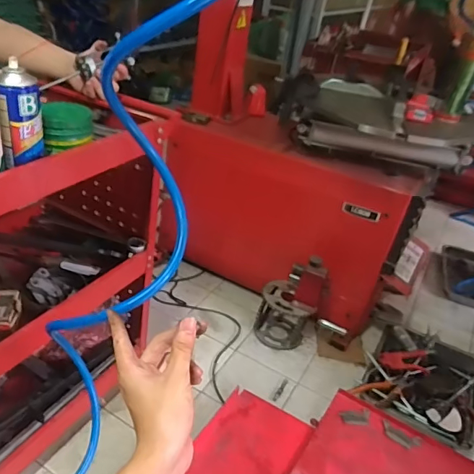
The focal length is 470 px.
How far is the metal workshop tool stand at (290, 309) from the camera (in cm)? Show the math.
Edge pixels: (314, 257), (269, 348)
Real span ≈ 30.7 cm
Span in pixels = √((314 − 269)² + (348 − 257)²) = 102 px
Depth = focal length × real span / span in pixels = 470 × 30.7 / 102 = 141.5 cm
